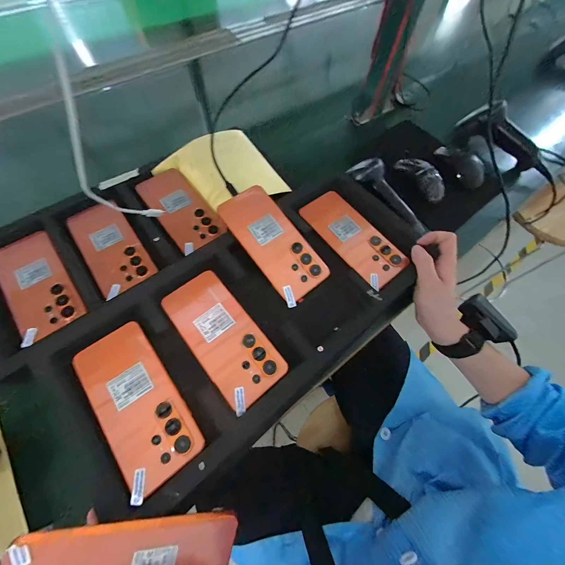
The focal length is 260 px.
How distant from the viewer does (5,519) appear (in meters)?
0.259

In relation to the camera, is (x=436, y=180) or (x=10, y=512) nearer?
(x=10, y=512)

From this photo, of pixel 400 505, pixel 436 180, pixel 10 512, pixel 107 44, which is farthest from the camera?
pixel 107 44

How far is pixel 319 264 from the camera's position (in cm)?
35.5

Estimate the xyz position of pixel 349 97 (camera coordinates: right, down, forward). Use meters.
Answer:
(0.152, -0.424, 0.588)

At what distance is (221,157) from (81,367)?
362 mm

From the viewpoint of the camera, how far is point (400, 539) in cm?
30.9

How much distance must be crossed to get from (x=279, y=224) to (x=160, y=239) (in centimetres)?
18.5

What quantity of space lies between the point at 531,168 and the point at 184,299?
66.0 centimetres

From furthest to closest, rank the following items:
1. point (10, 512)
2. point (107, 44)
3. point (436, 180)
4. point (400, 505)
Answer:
point (107, 44)
point (436, 180)
point (400, 505)
point (10, 512)

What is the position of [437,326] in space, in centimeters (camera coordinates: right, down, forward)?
(21.1, 5.9, 34.9)

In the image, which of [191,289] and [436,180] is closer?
[191,289]

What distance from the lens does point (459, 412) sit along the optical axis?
45.3 cm

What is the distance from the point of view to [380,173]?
0.418 metres

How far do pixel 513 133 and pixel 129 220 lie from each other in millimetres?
697

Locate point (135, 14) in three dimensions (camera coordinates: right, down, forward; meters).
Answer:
(-0.568, -1.037, 0.993)

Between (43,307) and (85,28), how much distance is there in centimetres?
129.8

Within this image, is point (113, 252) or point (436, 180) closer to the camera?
point (113, 252)

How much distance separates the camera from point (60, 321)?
0.337 meters

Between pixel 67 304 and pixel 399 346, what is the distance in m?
0.563

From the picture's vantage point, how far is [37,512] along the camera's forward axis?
0.273 m

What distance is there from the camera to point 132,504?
9.41 inches

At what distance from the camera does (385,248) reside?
0.374 m
